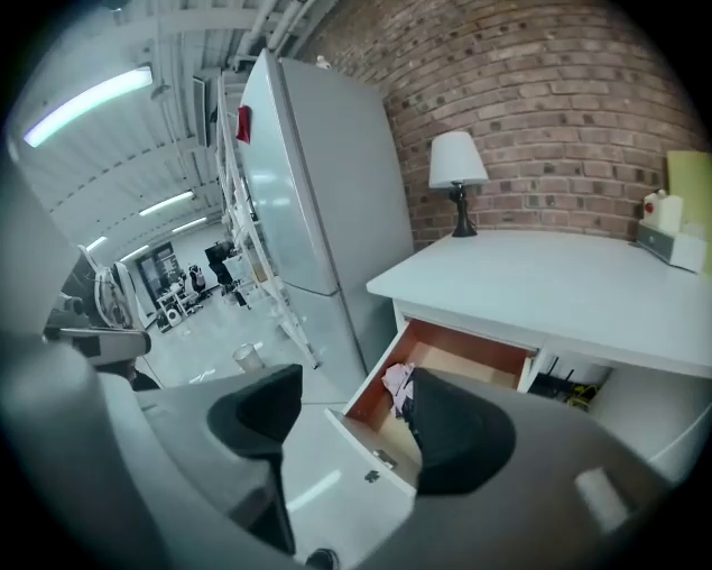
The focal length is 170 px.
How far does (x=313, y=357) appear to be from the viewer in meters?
1.131

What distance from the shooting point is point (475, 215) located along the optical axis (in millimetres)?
595

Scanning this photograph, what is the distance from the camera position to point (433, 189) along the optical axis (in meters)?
0.678

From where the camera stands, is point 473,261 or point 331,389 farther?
point 331,389

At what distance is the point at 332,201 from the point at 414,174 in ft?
1.667

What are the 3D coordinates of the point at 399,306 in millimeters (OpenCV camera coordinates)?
(105, 53, 397)

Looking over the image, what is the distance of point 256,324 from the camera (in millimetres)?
2002

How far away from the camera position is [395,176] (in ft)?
2.186

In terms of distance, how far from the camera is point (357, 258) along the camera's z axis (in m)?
0.569

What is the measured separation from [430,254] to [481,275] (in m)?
0.198

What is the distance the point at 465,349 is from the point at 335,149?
0.678 meters

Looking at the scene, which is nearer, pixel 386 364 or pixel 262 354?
pixel 386 364

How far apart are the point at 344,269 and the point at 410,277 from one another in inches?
9.37

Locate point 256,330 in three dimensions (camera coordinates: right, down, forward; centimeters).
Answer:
(-122.8, 56.1, 188.0)

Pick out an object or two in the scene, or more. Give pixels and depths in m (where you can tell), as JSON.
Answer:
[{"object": "open drawer", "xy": [468, 349], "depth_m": 0.355}, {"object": "umbrella", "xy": [398, 385], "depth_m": 0.354}, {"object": "brick wall", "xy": [534, 100]}, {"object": "lamp", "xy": [456, 165], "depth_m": 0.420}, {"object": "white desk", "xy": [556, 278]}, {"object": "fridge", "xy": [321, 200], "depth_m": 0.444}]

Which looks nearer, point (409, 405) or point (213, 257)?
point (409, 405)

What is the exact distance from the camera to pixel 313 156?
403mm

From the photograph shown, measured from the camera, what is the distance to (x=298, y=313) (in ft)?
2.874
